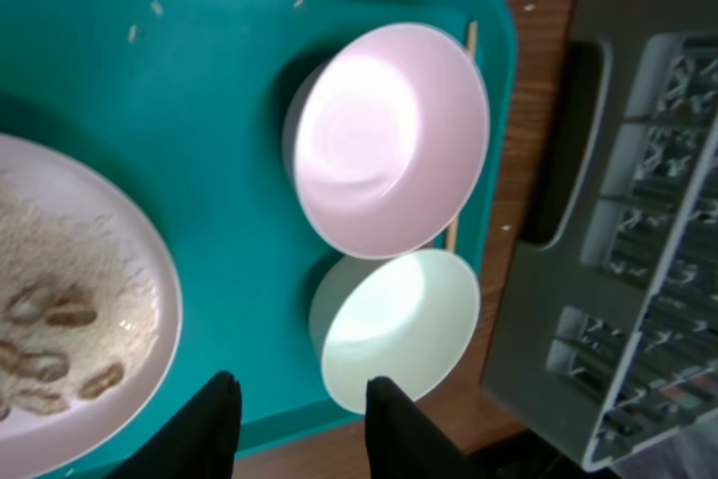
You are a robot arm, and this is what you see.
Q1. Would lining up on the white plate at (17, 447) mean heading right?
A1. no

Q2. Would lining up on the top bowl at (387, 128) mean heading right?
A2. yes

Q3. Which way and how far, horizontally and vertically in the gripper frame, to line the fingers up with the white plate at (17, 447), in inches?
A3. left by 6.2 inches, down by 5.2 inches

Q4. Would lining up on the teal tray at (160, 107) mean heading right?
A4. no

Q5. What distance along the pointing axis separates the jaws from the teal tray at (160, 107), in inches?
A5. about 5.9 inches

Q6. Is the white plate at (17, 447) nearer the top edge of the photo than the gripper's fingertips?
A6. no

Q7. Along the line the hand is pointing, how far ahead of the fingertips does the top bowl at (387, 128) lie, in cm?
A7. about 19.8 centimeters

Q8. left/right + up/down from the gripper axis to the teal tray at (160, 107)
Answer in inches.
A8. left by 2.8 inches, up by 1.5 inches

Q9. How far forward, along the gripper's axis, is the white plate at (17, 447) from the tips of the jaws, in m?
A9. about 0.089 meters

